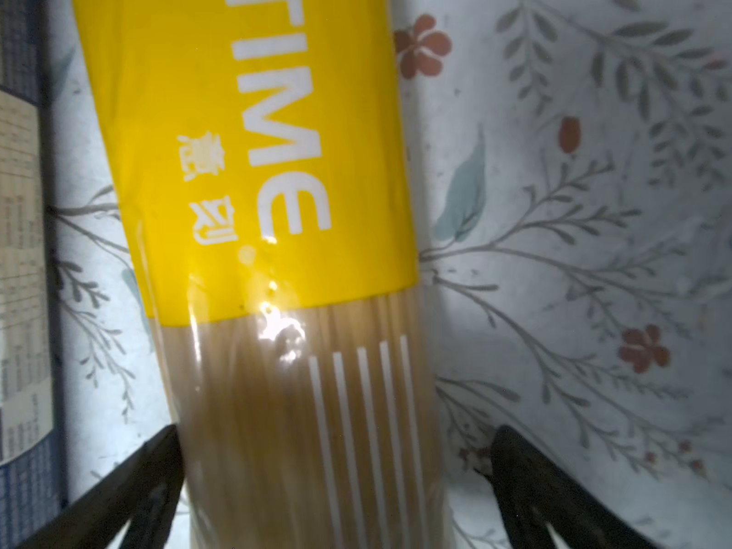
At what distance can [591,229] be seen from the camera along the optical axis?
0.09m

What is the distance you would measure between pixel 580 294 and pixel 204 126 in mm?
109

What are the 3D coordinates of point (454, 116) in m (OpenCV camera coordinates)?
(0.025, -0.043, 0.090)

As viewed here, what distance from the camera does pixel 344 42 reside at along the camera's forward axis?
6.6 cm

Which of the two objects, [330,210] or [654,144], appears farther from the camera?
[654,144]

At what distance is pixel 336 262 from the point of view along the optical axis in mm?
69

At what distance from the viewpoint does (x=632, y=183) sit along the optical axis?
92 mm

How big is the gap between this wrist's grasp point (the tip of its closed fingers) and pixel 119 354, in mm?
80

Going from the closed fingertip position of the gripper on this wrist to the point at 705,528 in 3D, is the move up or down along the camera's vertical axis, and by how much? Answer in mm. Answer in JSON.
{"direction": "down", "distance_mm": 23}

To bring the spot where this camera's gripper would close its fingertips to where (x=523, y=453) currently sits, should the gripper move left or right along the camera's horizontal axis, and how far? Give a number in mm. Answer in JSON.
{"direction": "right", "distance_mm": 51}

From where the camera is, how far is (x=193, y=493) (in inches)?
2.98

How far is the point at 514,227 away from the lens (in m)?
0.09

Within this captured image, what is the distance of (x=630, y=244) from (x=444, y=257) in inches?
2.04

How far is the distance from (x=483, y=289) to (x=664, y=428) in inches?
2.60

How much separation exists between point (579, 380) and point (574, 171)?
5.8 cm

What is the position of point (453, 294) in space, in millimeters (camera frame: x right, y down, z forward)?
(26, 6, 97)

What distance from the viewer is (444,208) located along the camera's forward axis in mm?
93

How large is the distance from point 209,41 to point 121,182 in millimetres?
36

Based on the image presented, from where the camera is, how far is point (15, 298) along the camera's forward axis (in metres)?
0.08

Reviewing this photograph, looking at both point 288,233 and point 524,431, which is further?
point 524,431

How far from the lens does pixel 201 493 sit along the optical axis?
0.07m

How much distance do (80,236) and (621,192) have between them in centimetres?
16.8

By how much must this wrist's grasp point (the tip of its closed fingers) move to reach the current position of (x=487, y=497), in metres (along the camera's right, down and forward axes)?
(0.048, 0.019, 0.009)

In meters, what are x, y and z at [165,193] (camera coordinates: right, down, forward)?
(-0.045, -0.017, 0.065)

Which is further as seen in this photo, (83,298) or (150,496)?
(83,298)
